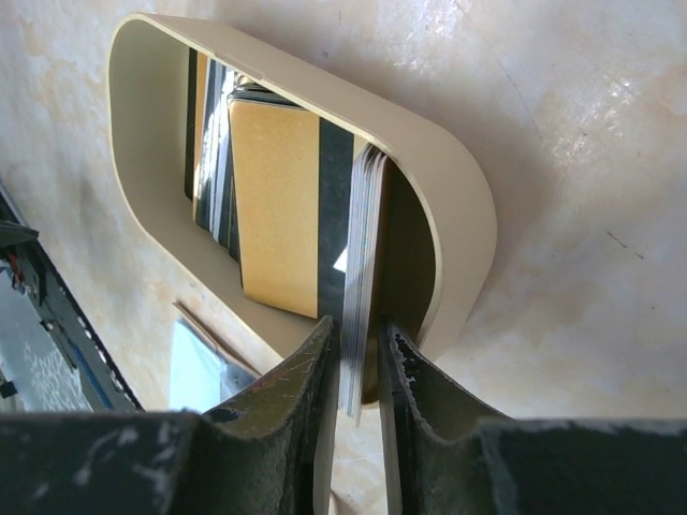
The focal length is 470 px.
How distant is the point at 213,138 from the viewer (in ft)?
0.671

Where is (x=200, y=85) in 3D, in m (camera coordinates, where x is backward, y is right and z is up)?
(-0.205, -0.062, 0.075)

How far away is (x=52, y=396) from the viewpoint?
2.337 ft

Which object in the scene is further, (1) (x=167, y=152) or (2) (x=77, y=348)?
(2) (x=77, y=348)

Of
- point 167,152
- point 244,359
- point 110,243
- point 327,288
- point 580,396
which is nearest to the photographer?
point 580,396

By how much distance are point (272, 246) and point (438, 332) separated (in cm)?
8.0

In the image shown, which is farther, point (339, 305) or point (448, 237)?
point (339, 305)

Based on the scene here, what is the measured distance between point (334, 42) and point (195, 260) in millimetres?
114

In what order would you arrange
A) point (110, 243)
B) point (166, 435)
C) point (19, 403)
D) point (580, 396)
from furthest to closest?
point (19, 403) > point (110, 243) > point (580, 396) > point (166, 435)

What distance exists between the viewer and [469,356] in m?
0.177

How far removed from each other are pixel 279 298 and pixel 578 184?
0.123 m

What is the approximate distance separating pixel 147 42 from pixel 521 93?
169 mm

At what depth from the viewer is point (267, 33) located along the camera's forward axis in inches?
7.89

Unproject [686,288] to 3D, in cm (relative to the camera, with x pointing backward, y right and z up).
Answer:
(-12.0, 9.3, -0.8)

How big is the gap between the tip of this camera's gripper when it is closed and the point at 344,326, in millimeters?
13

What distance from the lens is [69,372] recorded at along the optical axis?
596 mm

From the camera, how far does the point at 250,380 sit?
11.39 inches

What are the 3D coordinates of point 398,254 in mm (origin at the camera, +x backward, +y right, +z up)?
(-165, 20, 1)

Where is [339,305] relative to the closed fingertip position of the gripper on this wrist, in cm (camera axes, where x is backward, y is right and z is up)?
(-3.4, -0.6, 0.3)

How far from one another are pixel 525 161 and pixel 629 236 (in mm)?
37

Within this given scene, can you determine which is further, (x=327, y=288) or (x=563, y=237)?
(x=327, y=288)

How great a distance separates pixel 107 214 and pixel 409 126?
12.60 inches

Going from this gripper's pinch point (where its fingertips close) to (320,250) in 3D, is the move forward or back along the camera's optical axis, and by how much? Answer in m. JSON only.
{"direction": "forward", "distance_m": 0.028}

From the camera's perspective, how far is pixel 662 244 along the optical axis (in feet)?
0.396

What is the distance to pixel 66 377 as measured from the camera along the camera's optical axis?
24.23 inches

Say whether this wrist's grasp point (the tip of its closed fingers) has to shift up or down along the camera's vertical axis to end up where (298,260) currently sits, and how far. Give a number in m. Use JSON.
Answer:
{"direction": "up", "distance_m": 0.020}

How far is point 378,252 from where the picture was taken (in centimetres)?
13.1
